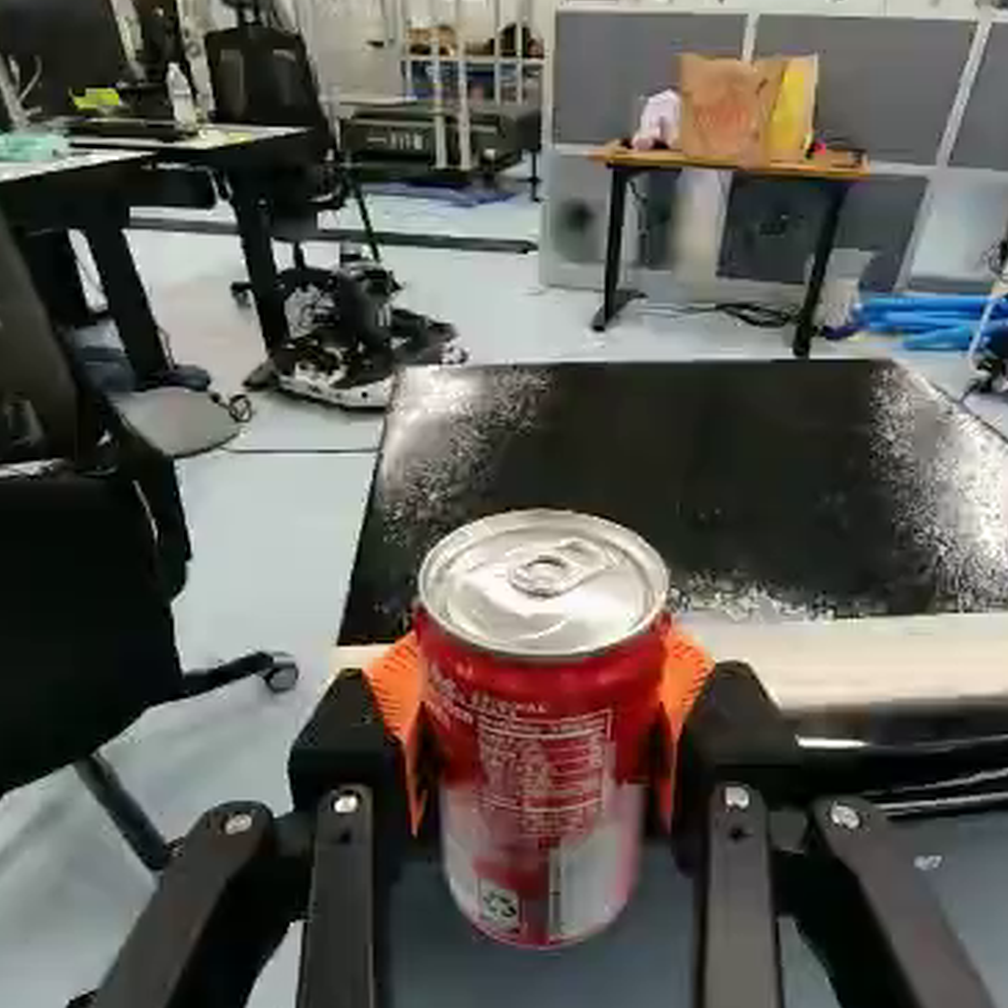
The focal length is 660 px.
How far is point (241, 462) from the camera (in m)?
1.982
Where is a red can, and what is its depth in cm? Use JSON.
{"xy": [545, 619], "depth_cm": 14.1}
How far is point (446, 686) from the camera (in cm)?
14.3
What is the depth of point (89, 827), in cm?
105.6
